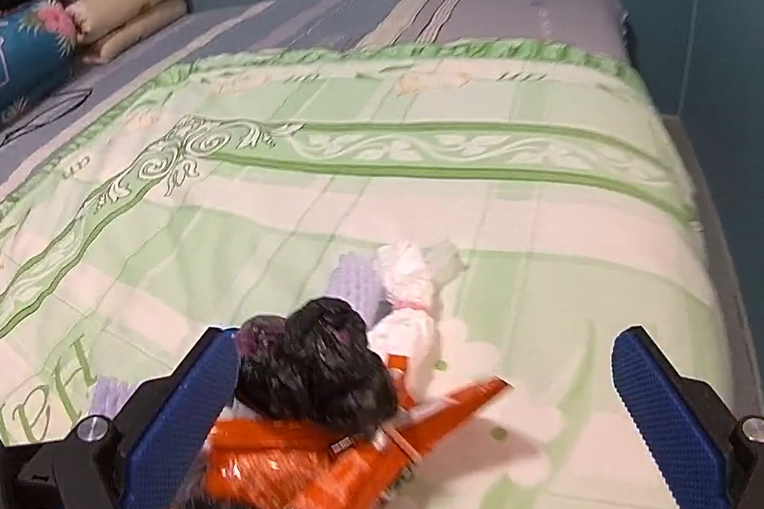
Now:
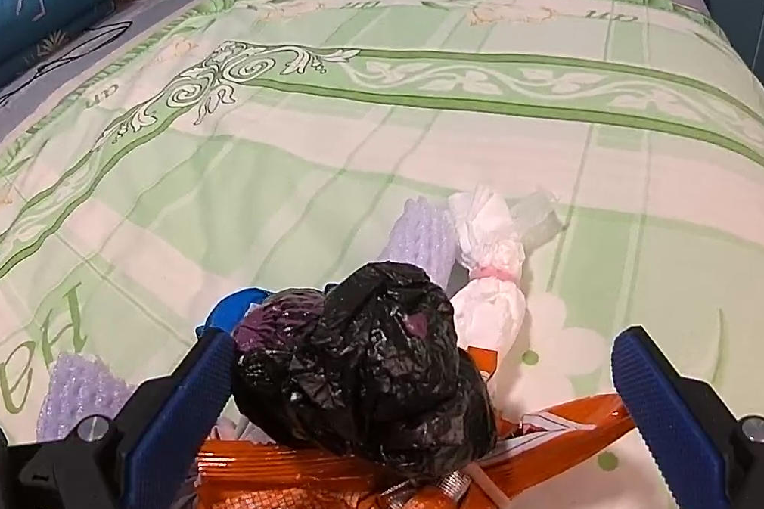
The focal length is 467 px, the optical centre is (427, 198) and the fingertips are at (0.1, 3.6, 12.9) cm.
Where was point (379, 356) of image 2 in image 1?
[322, 356]
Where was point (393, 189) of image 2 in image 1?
[334, 245]
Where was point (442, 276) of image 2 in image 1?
[369, 308]
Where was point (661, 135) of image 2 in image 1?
[551, 184]
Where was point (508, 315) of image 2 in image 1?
[419, 333]
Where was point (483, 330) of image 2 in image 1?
[400, 343]
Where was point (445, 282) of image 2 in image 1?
[372, 312]
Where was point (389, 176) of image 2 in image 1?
[331, 235]
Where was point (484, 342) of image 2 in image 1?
[400, 351]
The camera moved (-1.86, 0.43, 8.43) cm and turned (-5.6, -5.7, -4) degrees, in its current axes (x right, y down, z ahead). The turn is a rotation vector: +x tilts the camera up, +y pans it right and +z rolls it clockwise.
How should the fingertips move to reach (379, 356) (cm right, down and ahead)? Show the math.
Match in image 1: (322, 356)
Lens distortion: too large to triangulate
Depth ≈ 10.6 cm
Right of the camera ≈ -1.1 cm
Down from the camera ≈ 3.8 cm
From the fingertips = (right, down, depth) - fingertips = (-1.1, 3.8, 10.6) - (0.1, 3.6, 12.9) = (-1.2, 0.2, -2.3) cm
Would closing now pinch that exact spot? yes
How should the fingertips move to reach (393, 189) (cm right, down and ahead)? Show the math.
Match in image 1: (334, 245)
Lens distortion: too large to triangulate
Depth ≈ 32.5 cm
Right of the camera = (x - centre x) * depth / focal length = (393 - 427) * 32.5 / 467 = -2.4 cm
Down from the camera = (y - centre y) * depth / focal length = (189 - 198) * 32.5 / 467 = -0.6 cm
From the fingertips = (right, down, depth) - fingertips = (-2.4, -0.6, 32.5) - (0.1, 3.6, 12.9) = (-2.5, -4.2, 19.6) cm
Would closing now pinch that exact spot? no
